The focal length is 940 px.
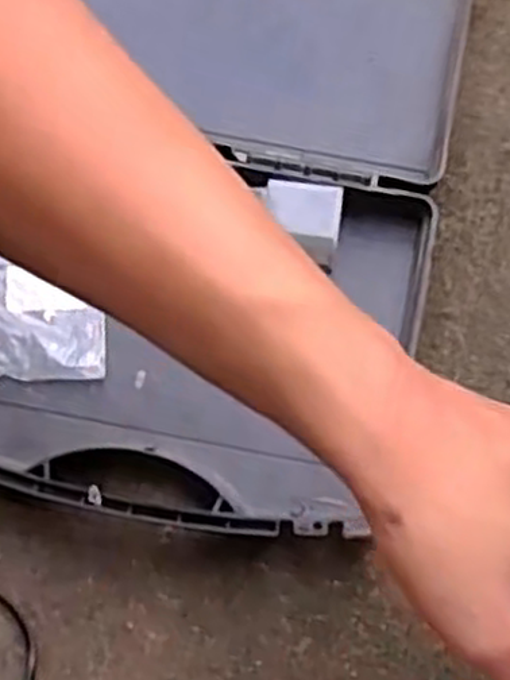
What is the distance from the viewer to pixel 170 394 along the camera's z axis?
23.25 inches

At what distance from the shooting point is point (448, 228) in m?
0.623

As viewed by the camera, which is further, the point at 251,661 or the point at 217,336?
the point at 251,661

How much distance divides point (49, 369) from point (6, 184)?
1.066 ft

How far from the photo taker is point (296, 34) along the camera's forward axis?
665mm

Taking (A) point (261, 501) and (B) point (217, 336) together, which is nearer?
(B) point (217, 336)

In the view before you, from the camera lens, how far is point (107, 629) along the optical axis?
21.68 inches

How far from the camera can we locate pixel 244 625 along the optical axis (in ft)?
1.807

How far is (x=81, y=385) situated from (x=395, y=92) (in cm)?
28.3

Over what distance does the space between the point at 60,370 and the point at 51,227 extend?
319mm

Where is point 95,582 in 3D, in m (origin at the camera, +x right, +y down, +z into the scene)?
(-0.096, 0.146, 0.557)

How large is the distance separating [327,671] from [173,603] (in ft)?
0.328

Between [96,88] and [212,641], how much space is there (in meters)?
0.377

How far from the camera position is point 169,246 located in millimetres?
266

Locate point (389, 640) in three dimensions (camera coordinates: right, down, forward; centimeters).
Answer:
(8.0, 17.9, 54.9)

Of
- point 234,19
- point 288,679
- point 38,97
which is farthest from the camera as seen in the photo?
point 234,19

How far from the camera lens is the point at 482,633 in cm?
27.1

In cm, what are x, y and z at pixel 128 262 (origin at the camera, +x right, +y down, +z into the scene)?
(-3.6, -2.2, 27.4)

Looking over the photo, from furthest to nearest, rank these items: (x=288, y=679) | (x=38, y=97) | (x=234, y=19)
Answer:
(x=234, y=19) > (x=288, y=679) > (x=38, y=97)

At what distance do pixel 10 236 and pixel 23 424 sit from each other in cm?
31.0

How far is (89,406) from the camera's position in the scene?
1.915 ft

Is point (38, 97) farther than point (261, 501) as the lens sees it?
No

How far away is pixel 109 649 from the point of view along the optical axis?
1.794 feet
